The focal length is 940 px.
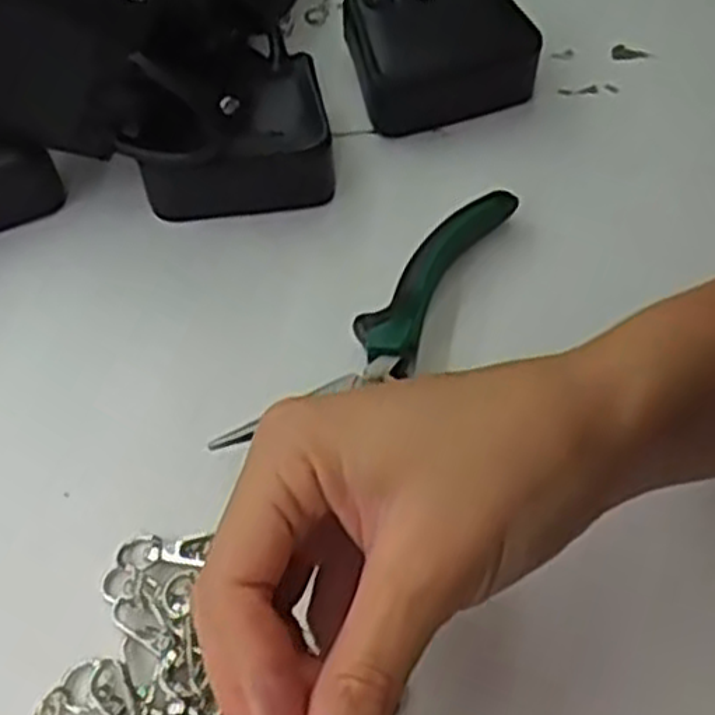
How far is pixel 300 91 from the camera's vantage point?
382 millimetres

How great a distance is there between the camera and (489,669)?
288 mm

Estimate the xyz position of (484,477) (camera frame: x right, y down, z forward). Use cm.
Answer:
(2.9, 2.7, 21.5)

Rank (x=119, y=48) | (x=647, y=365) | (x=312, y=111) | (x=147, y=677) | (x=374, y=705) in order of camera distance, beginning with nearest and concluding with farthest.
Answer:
(x=374, y=705), (x=647, y=365), (x=147, y=677), (x=119, y=48), (x=312, y=111)

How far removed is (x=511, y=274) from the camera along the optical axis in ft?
1.29

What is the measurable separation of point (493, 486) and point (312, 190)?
0.21 metres

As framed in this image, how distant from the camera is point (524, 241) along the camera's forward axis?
0.39 meters

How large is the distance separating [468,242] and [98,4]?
0.16m

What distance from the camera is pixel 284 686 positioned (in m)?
0.21

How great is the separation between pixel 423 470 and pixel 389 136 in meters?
0.23

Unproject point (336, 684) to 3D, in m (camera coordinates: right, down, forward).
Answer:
(-0.005, 0.073, 0.214)

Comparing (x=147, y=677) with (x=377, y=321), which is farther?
(x=377, y=321)

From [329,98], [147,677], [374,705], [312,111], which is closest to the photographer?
[374,705]

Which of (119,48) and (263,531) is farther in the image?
(119,48)

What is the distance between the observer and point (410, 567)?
21.3 cm

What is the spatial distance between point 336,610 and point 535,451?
83 mm

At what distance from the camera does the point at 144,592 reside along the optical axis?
0.994 feet

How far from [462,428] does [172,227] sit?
21.0 cm

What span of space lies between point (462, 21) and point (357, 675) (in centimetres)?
29.0

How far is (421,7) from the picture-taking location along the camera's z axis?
40.6cm

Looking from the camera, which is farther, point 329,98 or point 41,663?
point 329,98

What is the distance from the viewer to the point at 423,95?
400 millimetres

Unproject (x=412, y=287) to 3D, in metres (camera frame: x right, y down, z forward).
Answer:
(0.020, -0.026, 0.350)
